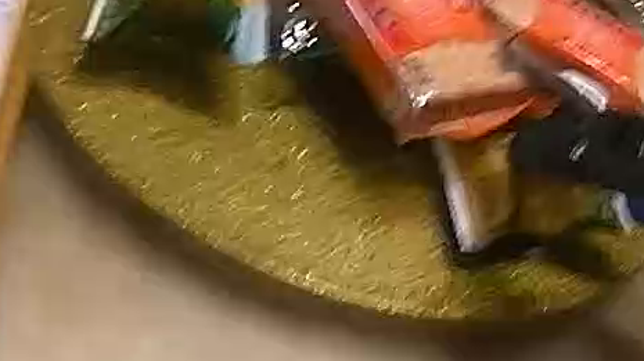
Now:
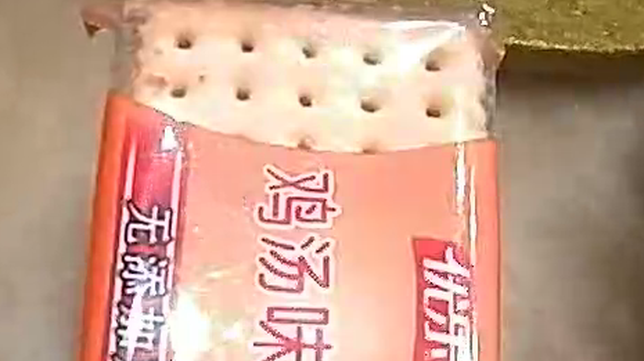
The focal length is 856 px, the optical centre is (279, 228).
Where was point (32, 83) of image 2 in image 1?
[54, 338]
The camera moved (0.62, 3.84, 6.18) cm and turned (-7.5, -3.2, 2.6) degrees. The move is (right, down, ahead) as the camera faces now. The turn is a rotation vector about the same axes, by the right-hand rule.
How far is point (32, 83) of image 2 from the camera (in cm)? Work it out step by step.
Same point in image 1: (54, 338)
Lens distortion: too large to triangulate
Depth by eye ≈ 20.2 cm
